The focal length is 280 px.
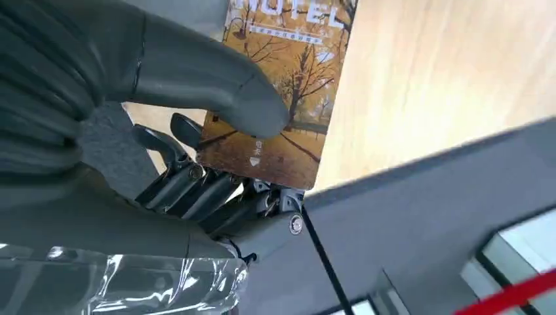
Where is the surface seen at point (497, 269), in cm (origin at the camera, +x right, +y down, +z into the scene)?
(227.6, 113.5, 290.9)

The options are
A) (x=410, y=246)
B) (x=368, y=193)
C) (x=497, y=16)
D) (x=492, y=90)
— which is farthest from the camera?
(x=410, y=246)

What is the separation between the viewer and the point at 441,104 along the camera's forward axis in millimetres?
256

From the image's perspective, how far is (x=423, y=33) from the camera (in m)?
0.201

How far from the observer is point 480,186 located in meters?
2.140

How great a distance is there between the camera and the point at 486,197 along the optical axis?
2.302 m

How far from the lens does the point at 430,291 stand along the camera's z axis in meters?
3.402

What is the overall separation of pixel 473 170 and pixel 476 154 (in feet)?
0.564

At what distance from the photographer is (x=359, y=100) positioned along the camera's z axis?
224 millimetres

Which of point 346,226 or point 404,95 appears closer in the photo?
point 404,95

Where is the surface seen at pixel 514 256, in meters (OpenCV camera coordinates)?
(2.239, 0.921, 2.665)

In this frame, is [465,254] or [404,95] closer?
[404,95]

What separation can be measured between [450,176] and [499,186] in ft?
2.260

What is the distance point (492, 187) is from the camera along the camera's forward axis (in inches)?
87.20

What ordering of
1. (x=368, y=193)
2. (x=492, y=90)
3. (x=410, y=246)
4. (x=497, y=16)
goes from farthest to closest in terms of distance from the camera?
(x=410, y=246), (x=368, y=193), (x=492, y=90), (x=497, y=16)

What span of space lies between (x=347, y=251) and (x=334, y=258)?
10.6cm

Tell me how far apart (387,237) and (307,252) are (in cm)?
63.6

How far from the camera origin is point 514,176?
7.298ft

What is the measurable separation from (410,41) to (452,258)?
3436 millimetres

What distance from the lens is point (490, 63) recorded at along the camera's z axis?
0.796ft

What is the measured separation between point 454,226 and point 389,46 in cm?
275.5

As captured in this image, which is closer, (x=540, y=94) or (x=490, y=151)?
(x=540, y=94)

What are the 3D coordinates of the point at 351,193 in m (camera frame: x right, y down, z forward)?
(0.434, 0.203, 1.695)
